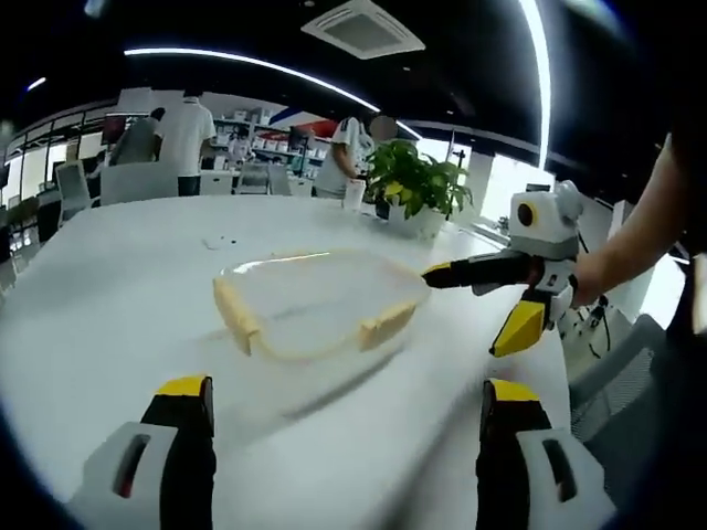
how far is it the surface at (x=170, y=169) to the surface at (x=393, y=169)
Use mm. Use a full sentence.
The surface at (x=170, y=169) and the surface at (x=393, y=169) are 1145 mm apart.
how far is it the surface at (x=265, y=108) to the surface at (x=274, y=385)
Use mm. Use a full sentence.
The surface at (x=265, y=108) and the surface at (x=274, y=385) are 5754 mm apart.
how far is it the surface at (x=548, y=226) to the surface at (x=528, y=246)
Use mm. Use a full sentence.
The surface at (x=548, y=226) and the surface at (x=528, y=246) are 40 mm apart.
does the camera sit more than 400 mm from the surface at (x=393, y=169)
Yes
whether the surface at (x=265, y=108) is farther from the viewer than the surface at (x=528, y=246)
Yes
